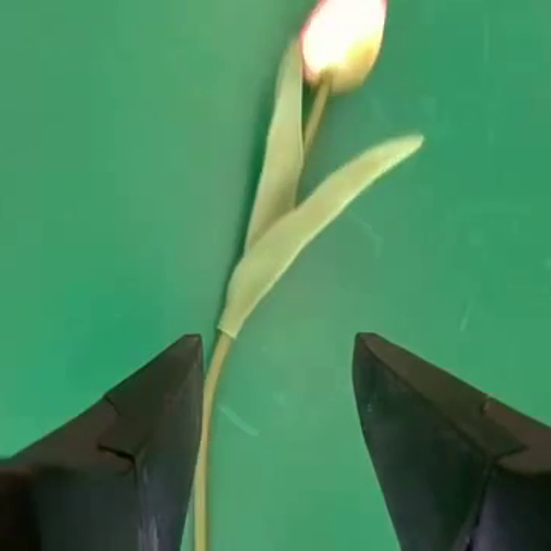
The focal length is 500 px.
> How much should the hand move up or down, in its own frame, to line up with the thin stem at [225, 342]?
For the arm to point straight at the thin stem at [225, 342], its up/down shift in the gripper's frame is 1.6 inches down.
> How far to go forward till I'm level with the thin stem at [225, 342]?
3.2 inches from the fingertips.
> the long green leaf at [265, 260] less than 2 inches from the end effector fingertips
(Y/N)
N
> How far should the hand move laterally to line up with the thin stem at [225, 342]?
For the thin stem at [225, 342]: 0.6 inches to the left.
